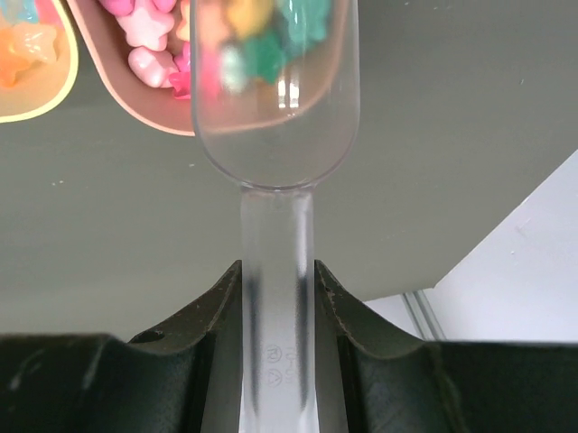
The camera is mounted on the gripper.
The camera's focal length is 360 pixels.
- Compared to the spot at pixel (107, 158), how much farther from the lens is the spot at pixel (497, 128)? Give it in inches.
= 2.8
- Out of the spot at pixel (51, 227) and the spot at pixel (88, 107), which is closer in?
= spot at pixel (88, 107)
- depth from camera for the spot at pixel (302, 225)
Give it in inches.
= 4.7
- What is the depth value of the spot at pixel (129, 199)? Give it in inches.
= 10.1
- depth of the spot at pixel (469, 69)
Give it in inches.
= 9.2
- How far would I have to move to get from the spot at pixel (107, 158) to the spot at pixel (302, 225) in a straight line? Give it in inches.
= 6.4
- Tell me the distance between the spot at pixel (469, 69) and the spot at pixel (129, 199). Give it in inches.
= 10.0
- Give an estimate of the distance between the spot at pixel (497, 128) and the spot at pixel (51, 227). Give it in inches.
= 14.3
